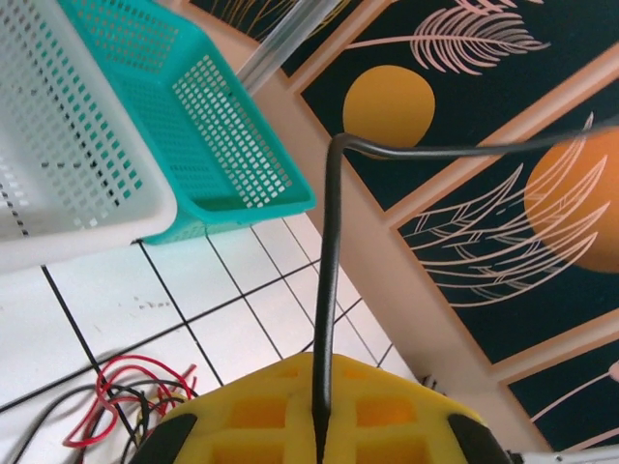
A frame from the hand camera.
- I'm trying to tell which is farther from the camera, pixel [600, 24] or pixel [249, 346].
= pixel [600, 24]
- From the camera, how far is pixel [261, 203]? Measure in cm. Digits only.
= 56.8
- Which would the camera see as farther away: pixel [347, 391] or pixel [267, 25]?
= pixel [267, 25]
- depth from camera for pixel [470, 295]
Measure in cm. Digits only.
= 71.0
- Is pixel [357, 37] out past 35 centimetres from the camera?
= Yes.
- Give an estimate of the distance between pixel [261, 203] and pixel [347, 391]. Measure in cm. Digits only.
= 50.7
